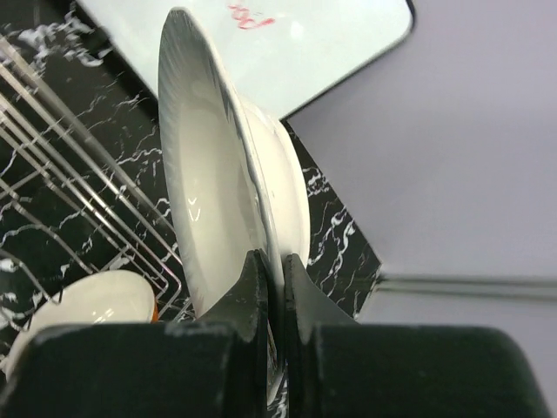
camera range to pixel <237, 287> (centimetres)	9.8
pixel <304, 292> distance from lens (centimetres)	9.4
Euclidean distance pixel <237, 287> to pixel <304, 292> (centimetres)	1.9
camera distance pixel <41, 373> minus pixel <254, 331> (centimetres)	-4.0
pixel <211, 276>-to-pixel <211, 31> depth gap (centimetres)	12.7
